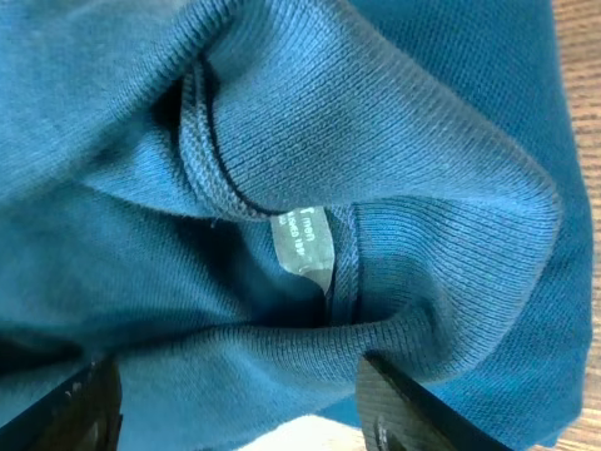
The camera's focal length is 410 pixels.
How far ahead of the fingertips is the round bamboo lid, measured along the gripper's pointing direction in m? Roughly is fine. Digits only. Not in this picture.
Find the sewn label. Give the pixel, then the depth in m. [304, 238], 0.12m
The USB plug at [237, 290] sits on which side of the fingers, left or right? Not in frame.
